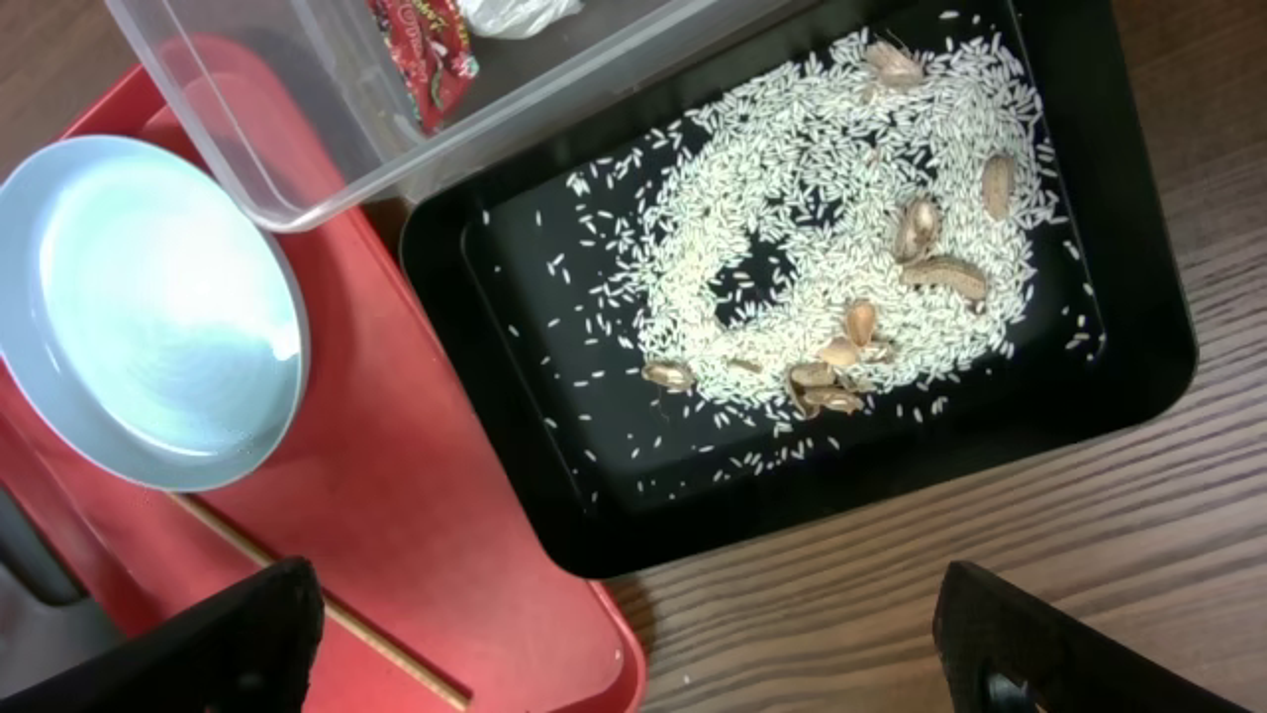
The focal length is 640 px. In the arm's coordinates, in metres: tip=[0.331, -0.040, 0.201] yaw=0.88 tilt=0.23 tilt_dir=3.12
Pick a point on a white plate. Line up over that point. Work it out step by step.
White plate: pixel (155, 319)
Where the gripper would land: (695, 320)
Gap right in the picture ≈ -0.289 m
Gap up in the picture ≈ -0.009 m
Picture right, in the arm's axes = (cos(yaw), sin(yaw)) = (cos(0.88), sin(0.88)) = (0.637, 0.771)
Picture up, in the arm's axes = (-sin(yaw), cos(yaw)) = (-0.771, 0.637)
Move = gap right · picture right + gap up · picture up = -0.289 · (0.637, 0.771) + (-0.009) · (-0.771, 0.637) = (-0.177, -0.229) m
Target = tip + move = (0.331, -0.040) + (-0.177, -0.229) = (0.154, -0.269) m
Distance to move = √((-0.177)² + (-0.229)²) = 0.289 m
Lined up before moving (within 0.02 m)? 0.289 ≥ 0.02, so no
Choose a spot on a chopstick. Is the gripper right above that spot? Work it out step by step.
Chopstick: pixel (230, 535)
Where the gripper would land: (695, 320)
Gap right in the picture ≈ -0.268 m
Gap up in the picture ≈ -0.139 m
Picture right, in the arm's axes = (cos(yaw), sin(yaw)) = (cos(0.88), sin(0.88)) = (0.637, 0.771)
Picture up, in the arm's axes = (-sin(yaw), cos(yaw)) = (-0.771, 0.637)
Move = gap right · picture right + gap up · picture up = -0.268 · (0.637, 0.771) + (-0.139) · (-0.771, 0.637) = (-0.064, -0.295) m
Target = tip + move = (0.331, -0.040) + (-0.064, -0.295) = (0.267, -0.335) m
Distance to move = √((-0.064)² + (-0.295)²) = 0.302 m
Lined up (within 0.02 m)? 0.302 ≥ 0.02, so no
